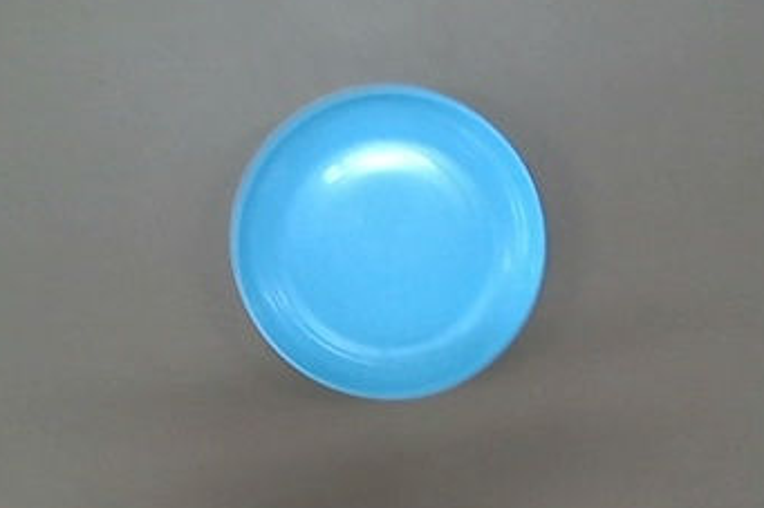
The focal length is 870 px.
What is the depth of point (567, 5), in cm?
54.7
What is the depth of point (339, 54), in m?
0.55
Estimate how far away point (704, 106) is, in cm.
56.0
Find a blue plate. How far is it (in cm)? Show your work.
Pixel: (388, 242)
Edge pixels: (317, 101), (459, 383)
Size in the image = √((459 − 317)² + (383 − 101)²) = 316 px
True size ≈ 20.1 cm
Distance from the camera = focal length × true size ÷ size in the image = 870 × 20.1 ÷ 316 = 55.3 cm
